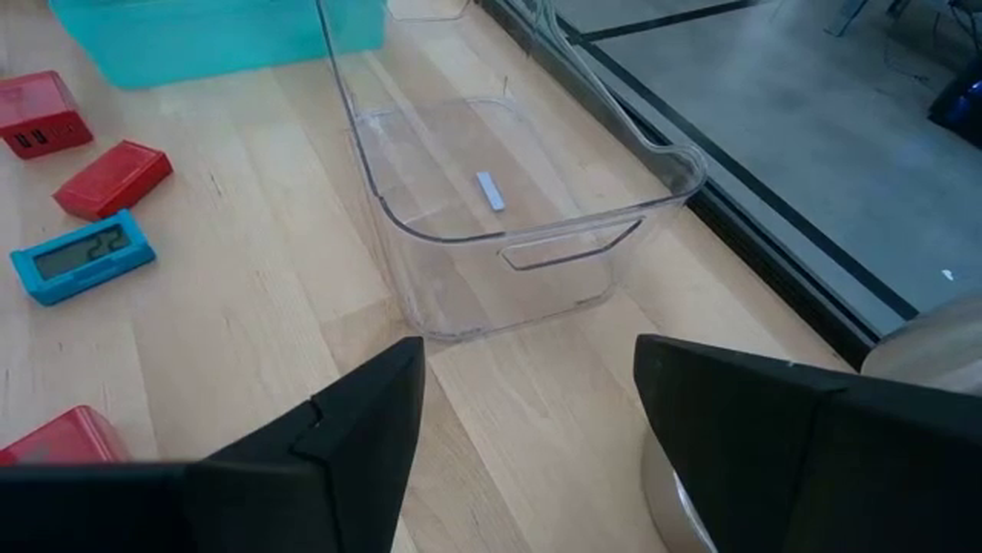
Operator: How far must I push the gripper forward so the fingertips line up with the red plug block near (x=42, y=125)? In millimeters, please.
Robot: 258 mm
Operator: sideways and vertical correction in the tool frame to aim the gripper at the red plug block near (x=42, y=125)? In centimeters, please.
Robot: 31.9 cm to the left, 3.1 cm up
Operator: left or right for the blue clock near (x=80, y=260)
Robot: left
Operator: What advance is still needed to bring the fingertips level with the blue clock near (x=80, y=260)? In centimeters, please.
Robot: 18.0 cm
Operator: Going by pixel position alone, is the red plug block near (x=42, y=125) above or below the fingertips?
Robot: above
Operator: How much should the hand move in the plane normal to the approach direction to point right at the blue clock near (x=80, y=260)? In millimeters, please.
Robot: 252 mm to the left, 40 mm down
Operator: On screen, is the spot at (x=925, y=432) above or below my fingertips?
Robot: below
